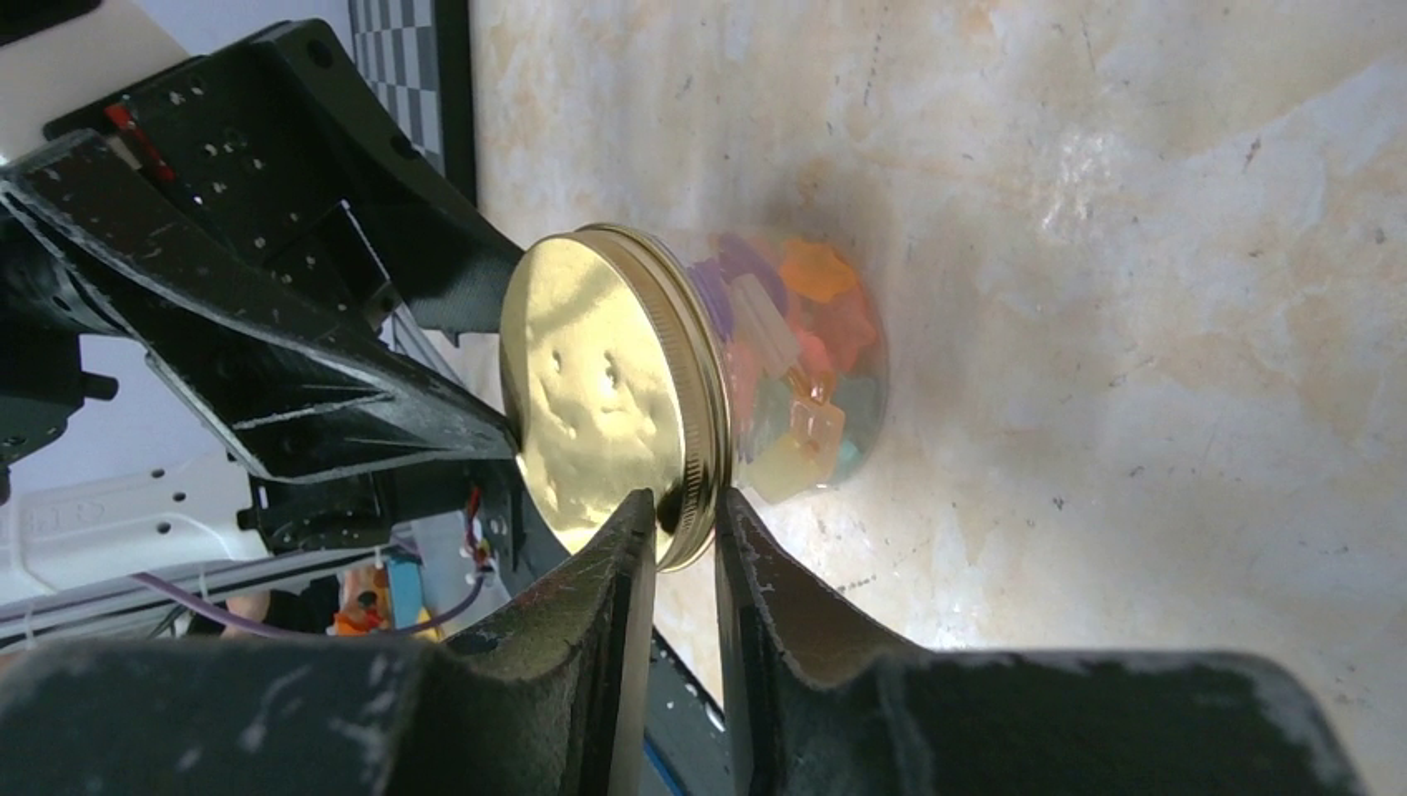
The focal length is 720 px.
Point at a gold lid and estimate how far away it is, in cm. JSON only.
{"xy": [608, 364], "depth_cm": 15.9}
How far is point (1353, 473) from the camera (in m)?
0.108
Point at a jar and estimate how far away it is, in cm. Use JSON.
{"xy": [691, 347], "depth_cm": 14.7}
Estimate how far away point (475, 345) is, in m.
0.520
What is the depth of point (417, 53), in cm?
44.6
